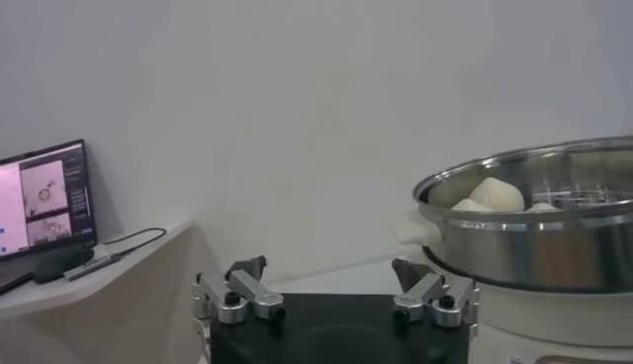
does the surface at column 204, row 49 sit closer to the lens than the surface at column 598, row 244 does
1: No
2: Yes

1

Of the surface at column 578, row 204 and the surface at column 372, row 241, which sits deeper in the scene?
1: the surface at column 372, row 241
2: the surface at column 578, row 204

1

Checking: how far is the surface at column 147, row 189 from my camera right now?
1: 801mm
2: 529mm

1

